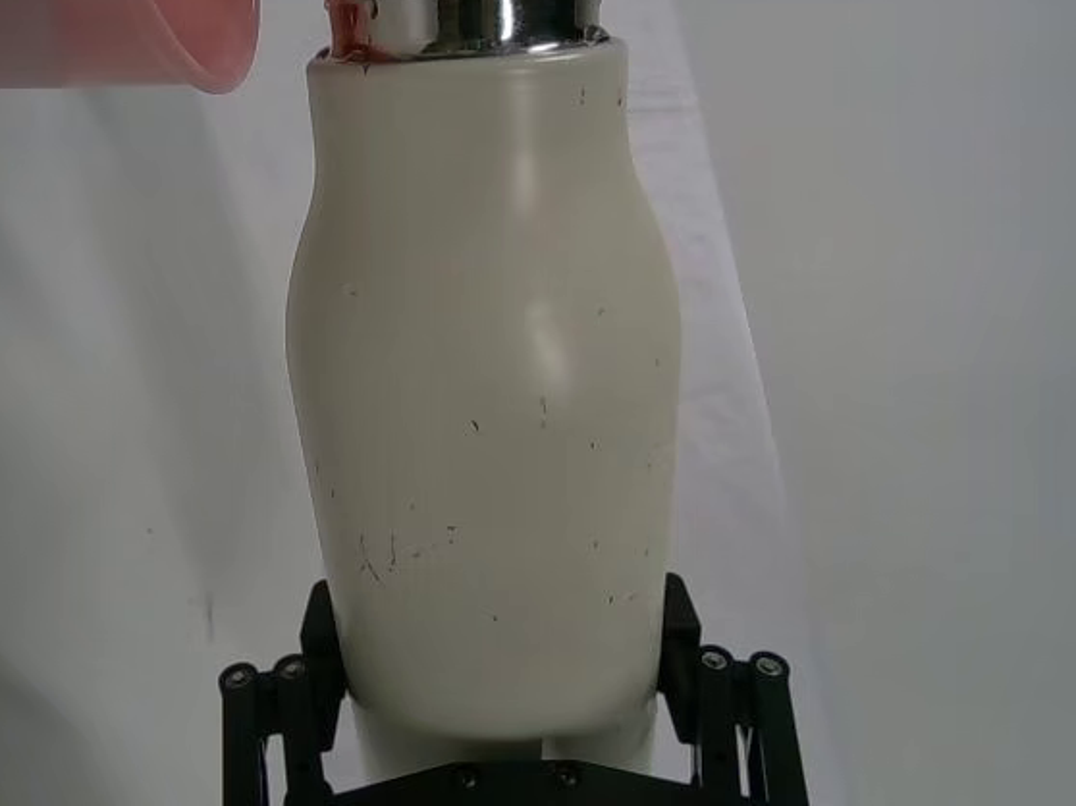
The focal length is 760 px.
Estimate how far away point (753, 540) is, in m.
0.497
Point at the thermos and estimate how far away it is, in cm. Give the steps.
Position in the image: (492, 403)
Edges: (288, 311), (677, 311)
Span in the image = 677 - 288 = 389 px
Actual span ≈ 5.9 cm
Distance from the camera = focal length · actual span / span in the image = 760 · 5.9 / 389 = 11.5 cm
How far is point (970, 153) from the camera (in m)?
0.590
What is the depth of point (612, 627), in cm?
13.1
